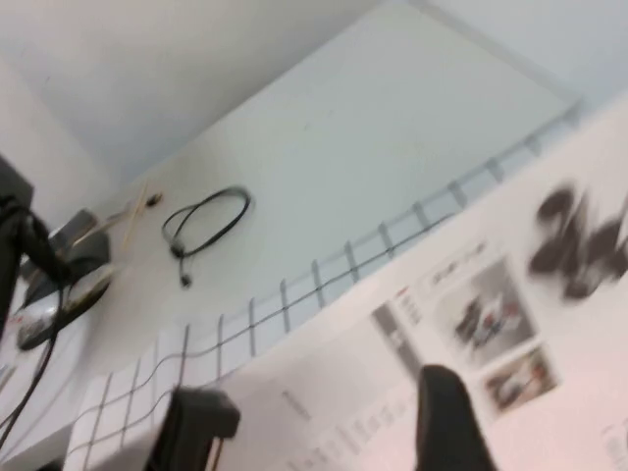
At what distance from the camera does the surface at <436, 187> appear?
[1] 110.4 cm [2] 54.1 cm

2

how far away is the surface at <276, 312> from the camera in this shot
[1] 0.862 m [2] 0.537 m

2

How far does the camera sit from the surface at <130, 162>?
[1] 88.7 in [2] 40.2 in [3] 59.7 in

2

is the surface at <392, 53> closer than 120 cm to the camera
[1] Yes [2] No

1

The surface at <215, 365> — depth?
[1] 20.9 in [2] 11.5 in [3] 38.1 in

1

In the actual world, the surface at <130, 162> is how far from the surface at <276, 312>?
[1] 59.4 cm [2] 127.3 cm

1

